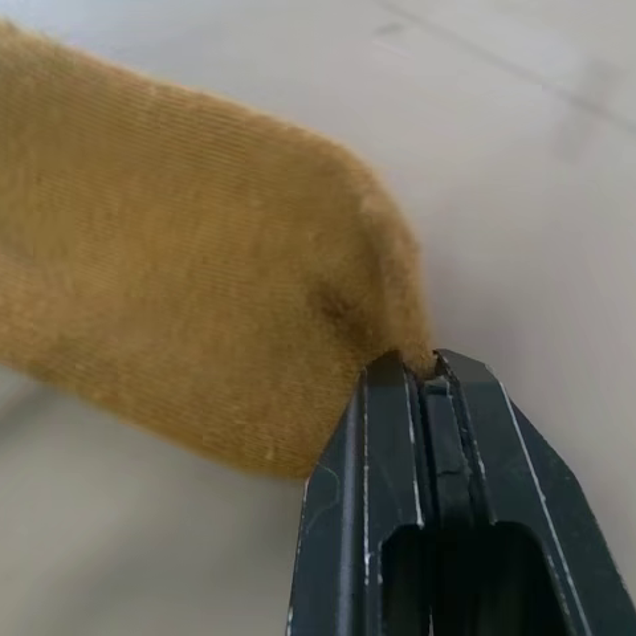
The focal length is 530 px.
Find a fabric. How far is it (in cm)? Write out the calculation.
Location: (167, 252)
Edge pixels: (106, 407), (220, 100)
Apparent size = √((220 - 106)² + (407 - 100)²) = 327 px
True size ≈ 6.7 cm
Distance = focal length · true size / apparent size = 530 · 6.7 / 327 = 10.9 cm
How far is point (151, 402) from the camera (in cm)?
9.7
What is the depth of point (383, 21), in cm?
18.0
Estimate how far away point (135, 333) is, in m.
0.10
